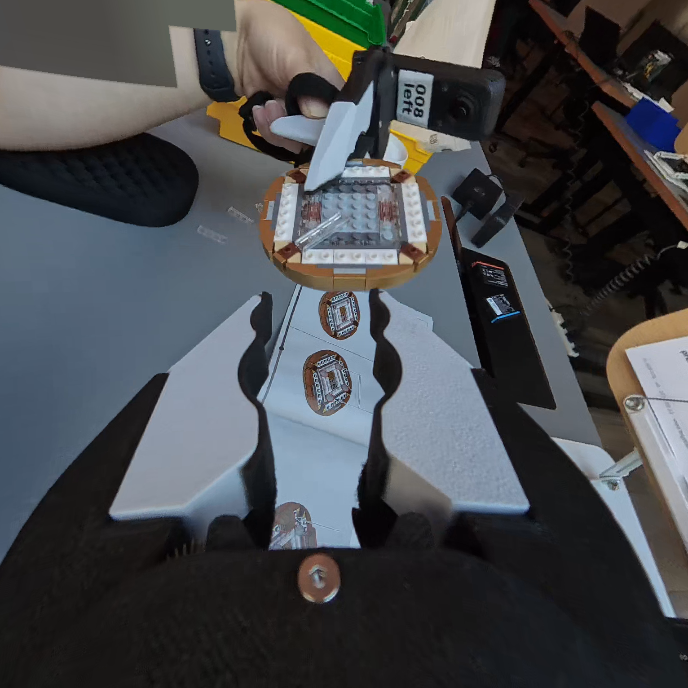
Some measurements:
Operator: For this photo, is pixel (394,181) or pixel (189,614) closer to the camera?
1. pixel (394,181)
2. pixel (189,614)
Robot: 2.
Operator: How much farther than pixel (311,273) is pixel (449,221) from the camera?
1. 1555 mm
2. 657 mm
3. 427 mm
4. 1011 mm
Robot: 3.
Operator: From pixel (59,683), how far is pixel (311,273)?
1. 1612 mm
2. 338 mm
3. 155 mm
4. 738 mm
Robot: 3.
Operator: What is the distance between the camera and pixel (59,683)?
1. 25 mm
2. 15 mm
3. 69 mm
4. 42 mm
Robot: 4.
Operator: Along the viewing direction, how far away is pixel (335,191)?
1. 208 mm
2. 116 mm
Robot: 1.
Operator: What is the direct line distance between pixel (335,191) and pixel (651,367)?
1. 683 mm
2. 303 mm
3. 455 mm
Robot: 2.
